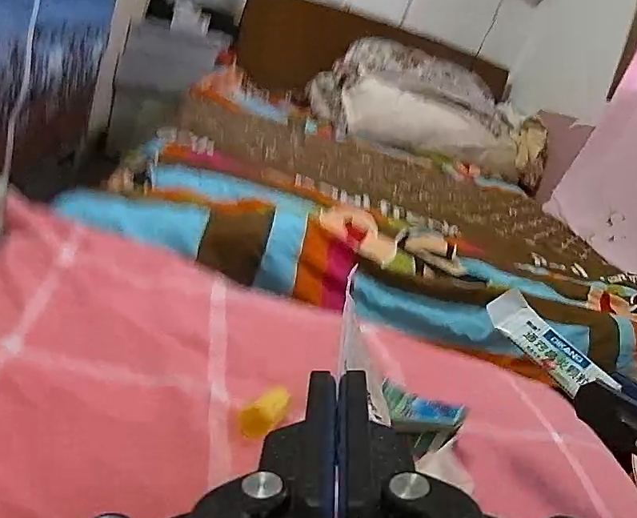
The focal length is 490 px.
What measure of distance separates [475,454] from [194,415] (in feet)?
0.47

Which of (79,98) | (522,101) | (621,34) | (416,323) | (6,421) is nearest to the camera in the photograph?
(6,421)

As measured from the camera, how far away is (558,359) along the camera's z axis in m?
0.19

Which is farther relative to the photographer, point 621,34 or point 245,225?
point 621,34

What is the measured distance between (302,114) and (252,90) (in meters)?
0.26

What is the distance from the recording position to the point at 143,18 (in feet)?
6.32

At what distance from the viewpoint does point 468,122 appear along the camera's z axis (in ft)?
6.38

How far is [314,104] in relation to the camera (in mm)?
2052

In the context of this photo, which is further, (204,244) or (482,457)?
(204,244)

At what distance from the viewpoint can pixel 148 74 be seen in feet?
6.11

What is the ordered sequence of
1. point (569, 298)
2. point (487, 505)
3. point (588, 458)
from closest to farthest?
point (487, 505)
point (588, 458)
point (569, 298)

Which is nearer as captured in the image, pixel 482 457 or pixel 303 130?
pixel 482 457

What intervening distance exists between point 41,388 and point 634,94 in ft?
6.28

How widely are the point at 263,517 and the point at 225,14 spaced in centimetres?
237.5

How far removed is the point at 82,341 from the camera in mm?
219

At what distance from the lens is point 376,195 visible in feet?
3.77

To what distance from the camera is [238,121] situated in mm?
1457

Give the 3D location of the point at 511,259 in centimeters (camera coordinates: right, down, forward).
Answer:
(41.9, 0.1, 101.3)

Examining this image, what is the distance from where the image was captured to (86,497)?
14.3 centimetres

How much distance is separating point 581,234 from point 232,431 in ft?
5.29

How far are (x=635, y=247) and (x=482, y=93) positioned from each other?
1.00m

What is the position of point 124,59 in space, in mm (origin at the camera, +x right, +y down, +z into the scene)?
(-811, -828, 1816)

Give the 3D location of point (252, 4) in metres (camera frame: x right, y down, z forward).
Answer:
(-0.325, -1.224, 2.133)
